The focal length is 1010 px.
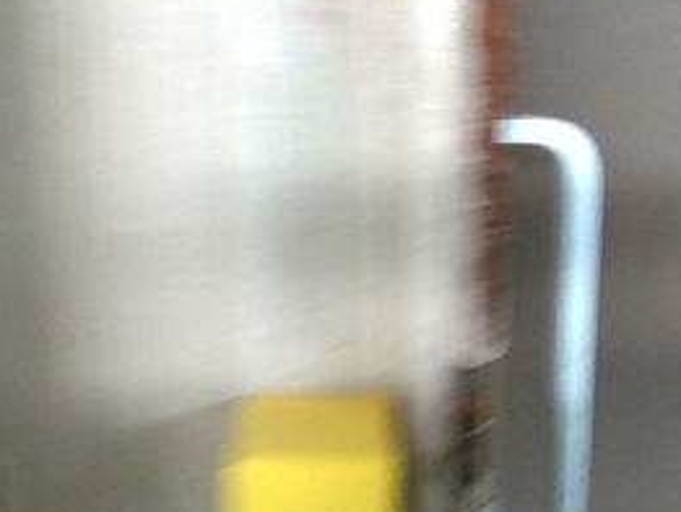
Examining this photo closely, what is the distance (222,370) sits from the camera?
348 millimetres

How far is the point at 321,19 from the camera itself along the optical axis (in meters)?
0.315

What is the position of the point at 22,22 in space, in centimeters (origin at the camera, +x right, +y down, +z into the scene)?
(-9.9, -7.3, 30.7)

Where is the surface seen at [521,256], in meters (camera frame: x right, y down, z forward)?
(0.082, -0.001, 0.458)

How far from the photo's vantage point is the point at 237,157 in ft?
1.077

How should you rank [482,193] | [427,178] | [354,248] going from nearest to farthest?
[482,193], [427,178], [354,248]

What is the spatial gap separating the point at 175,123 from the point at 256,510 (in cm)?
12.4

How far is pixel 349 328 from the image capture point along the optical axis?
344 millimetres

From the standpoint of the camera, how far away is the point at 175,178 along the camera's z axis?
0.331m

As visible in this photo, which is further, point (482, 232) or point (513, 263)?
point (513, 263)

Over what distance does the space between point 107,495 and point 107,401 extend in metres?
0.035

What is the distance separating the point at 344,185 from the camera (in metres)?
0.330

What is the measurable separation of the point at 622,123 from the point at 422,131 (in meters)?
0.163

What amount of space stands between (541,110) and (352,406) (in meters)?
0.175

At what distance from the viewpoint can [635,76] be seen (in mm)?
434

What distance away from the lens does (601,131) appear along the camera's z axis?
0.441 m

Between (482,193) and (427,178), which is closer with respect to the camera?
(482,193)

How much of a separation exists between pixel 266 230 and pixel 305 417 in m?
0.062

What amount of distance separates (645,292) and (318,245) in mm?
193

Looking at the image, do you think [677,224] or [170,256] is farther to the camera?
[677,224]

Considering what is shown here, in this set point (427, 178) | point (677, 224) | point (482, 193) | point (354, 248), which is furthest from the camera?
point (677, 224)

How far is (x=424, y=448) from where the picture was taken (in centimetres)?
32.5

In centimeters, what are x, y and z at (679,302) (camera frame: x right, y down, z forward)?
(15.4, 2.1, 46.2)
